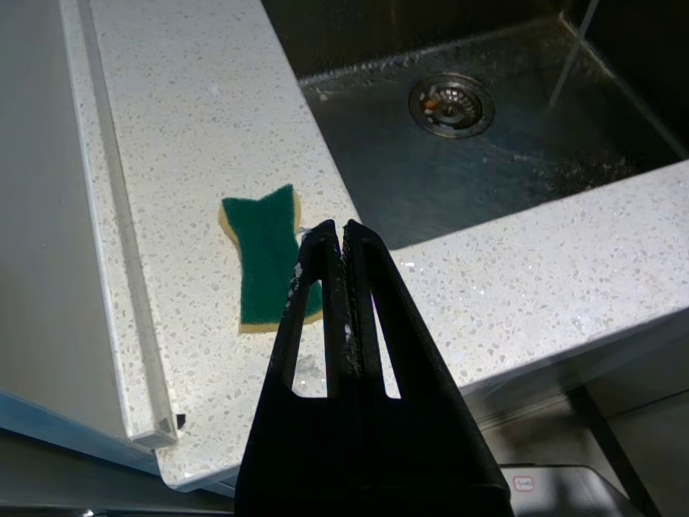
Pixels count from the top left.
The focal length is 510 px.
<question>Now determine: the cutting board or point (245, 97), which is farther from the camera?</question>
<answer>cutting board not found</answer>
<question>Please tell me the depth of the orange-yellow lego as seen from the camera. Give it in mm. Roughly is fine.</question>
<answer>not found</answer>
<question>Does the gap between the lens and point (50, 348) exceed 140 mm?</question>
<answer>yes</answer>
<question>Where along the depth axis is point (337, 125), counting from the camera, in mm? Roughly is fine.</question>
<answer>703</answer>
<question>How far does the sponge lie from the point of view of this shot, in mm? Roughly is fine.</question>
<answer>333</answer>
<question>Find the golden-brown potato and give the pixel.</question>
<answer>no golden-brown potato in view</answer>
